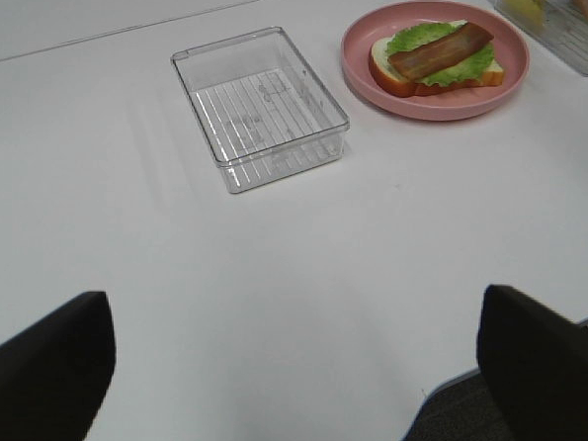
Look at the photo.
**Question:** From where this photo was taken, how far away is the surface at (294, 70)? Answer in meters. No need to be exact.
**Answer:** I'd estimate 0.55 m.

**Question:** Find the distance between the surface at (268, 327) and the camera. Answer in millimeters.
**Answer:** Close to 384 mm.

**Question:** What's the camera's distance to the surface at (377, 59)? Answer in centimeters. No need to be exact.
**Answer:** Approximately 55 cm.

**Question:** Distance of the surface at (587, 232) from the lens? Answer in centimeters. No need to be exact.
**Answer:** It's 42 cm away.

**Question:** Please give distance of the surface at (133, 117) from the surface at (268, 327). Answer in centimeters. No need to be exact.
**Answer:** My estimate is 30 cm.

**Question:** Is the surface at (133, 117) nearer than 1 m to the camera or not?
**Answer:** Yep

